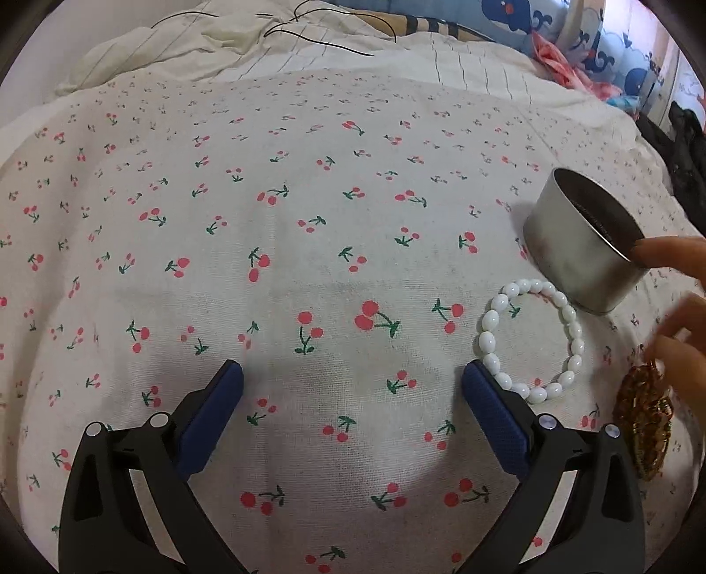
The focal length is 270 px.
Q1. Along the viewing direction, how far away is the spot at pixel [455, 377]? Reply in plain English.
A1. 4.0 in.

Q2. distance the spot at pixel [160, 194] and the spot at pixel [171, 168]
Reply in plain English.
A2. 1.2 in

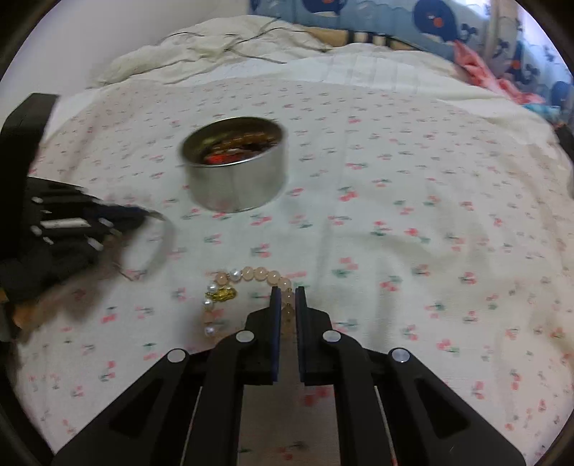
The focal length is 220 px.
Q3. Along the viewing direction, how far away is the spot at pixel [278, 333]? Reply in plain English.
A3. 3.3 in.

Q4. distance the spot at pixel [295, 145] and the spot at pixel [349, 248]
Reply in plain English.
A4. 5.7 in

